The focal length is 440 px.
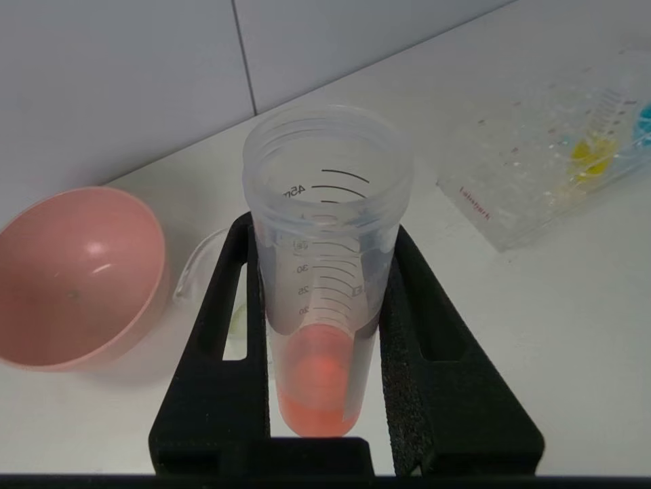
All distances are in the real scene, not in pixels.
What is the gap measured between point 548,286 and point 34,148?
1.490ft

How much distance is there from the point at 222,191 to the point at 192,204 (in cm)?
3.2

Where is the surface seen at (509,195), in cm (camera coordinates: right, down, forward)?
(15.9, -4.3, 40.0)

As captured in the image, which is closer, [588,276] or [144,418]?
[144,418]

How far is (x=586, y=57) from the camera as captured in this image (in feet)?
1.645

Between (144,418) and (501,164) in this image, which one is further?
(501,164)

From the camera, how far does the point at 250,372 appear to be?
76 mm

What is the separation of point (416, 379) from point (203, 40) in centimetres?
38.3

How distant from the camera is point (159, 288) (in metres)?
0.299

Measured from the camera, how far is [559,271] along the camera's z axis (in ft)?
1.256

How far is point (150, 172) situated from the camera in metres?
0.441

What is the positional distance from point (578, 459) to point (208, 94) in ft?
1.396

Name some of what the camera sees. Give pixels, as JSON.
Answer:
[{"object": "tube", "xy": [323, 272]}]

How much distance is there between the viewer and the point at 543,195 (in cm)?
40.4

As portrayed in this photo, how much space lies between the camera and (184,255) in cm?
39.4

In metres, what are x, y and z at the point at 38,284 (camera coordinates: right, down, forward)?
(-0.242, 0.034, 0.343)

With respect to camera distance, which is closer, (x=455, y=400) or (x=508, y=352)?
(x=455, y=400)

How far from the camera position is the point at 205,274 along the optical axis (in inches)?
15.06
